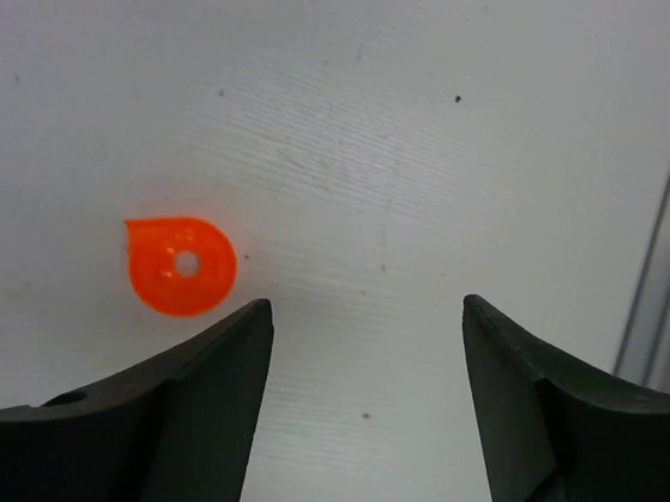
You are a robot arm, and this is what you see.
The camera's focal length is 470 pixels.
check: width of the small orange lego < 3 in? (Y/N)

Y.

